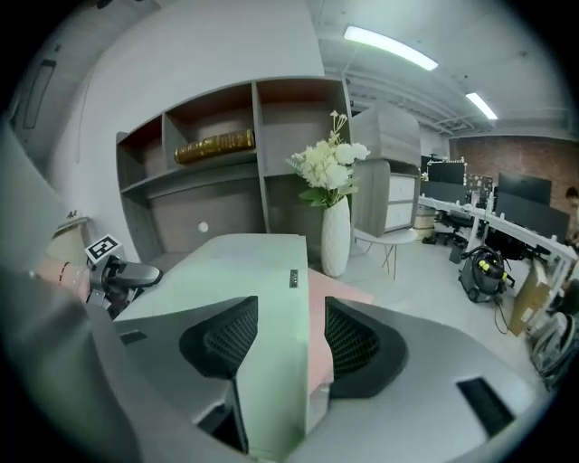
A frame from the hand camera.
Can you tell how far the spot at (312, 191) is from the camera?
28.8 cm
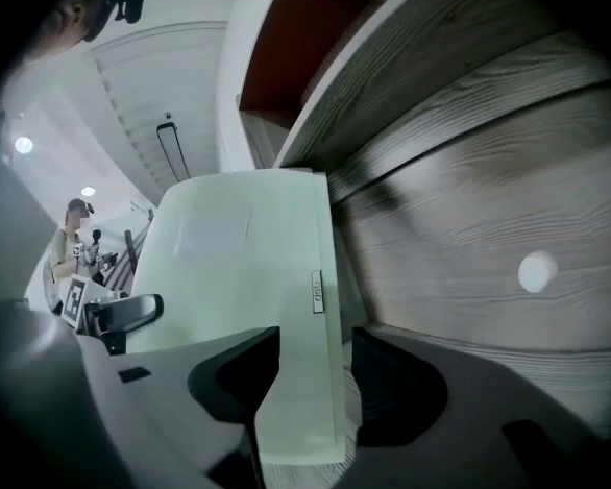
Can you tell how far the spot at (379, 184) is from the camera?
21.9 cm
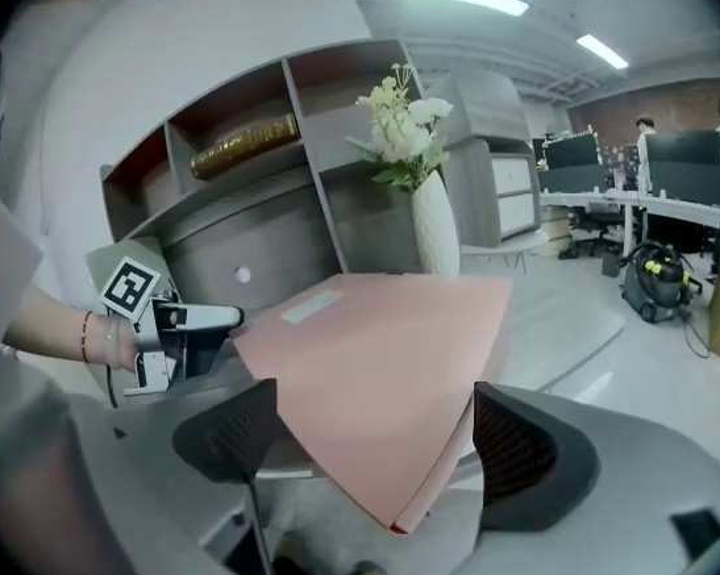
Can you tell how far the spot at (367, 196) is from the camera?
48.2 cm
